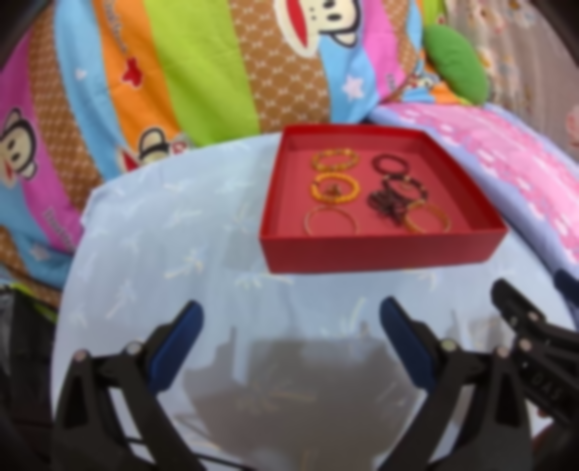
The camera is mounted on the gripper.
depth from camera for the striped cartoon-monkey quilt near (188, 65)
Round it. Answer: About 0.26 m.
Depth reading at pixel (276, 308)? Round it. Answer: About 0.18 m.
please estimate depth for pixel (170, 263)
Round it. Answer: About 0.22 m.
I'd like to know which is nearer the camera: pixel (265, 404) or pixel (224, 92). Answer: Pixel (265, 404).
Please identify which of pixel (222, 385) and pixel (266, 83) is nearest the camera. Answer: Pixel (222, 385).
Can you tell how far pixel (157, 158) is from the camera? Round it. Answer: About 0.36 m.
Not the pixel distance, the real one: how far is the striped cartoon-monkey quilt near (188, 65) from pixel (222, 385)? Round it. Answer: About 0.43 m.
